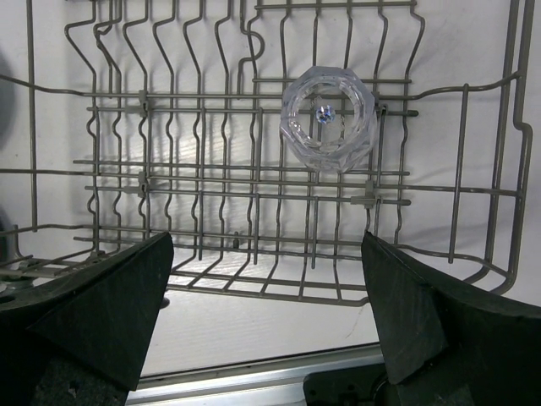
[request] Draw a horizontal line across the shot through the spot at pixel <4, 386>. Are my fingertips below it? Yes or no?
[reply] no
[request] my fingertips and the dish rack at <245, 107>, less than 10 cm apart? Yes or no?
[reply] no
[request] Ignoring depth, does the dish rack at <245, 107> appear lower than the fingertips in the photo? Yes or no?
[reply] no
